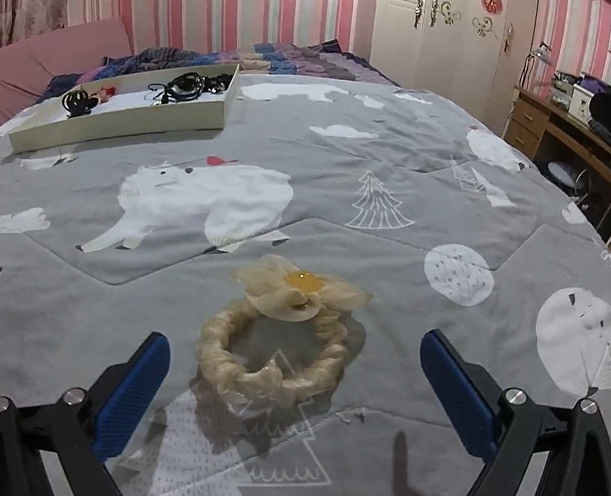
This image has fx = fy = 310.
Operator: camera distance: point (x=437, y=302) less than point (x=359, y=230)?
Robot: yes
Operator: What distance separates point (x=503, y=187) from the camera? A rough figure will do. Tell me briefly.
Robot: I'd say 29 centimeters.
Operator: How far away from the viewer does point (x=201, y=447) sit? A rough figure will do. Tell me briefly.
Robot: Its depth is about 10 centimeters.
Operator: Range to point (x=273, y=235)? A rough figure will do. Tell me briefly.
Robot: Estimated at 20 centimeters.
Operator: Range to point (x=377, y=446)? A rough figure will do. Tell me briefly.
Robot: About 11 centimeters.
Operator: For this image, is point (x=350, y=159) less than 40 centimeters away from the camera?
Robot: yes
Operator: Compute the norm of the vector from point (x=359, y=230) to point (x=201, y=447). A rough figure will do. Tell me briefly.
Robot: Just about 17 centimeters.
